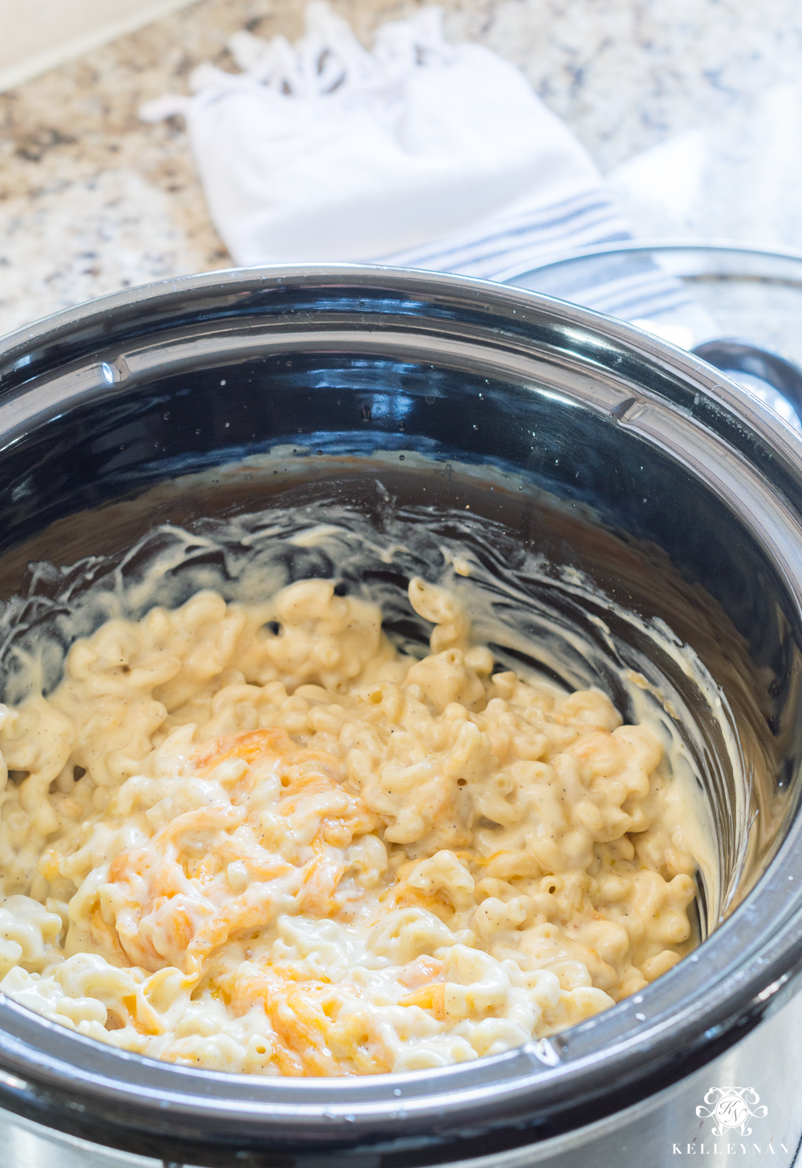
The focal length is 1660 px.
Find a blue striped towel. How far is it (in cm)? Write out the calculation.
Location: (546, 253)
Edge pixels: (383, 257), (684, 285)
Apparent size = √((684 - 383)² + (285 - 257)²) = 302 px
True size ≈ 14.0 cm
Distance = focal length × true size / apparent size = 1660 × 14.0 / 302 = 77.0 cm
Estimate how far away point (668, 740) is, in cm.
55.0
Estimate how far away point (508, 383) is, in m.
0.543
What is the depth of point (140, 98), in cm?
86.1
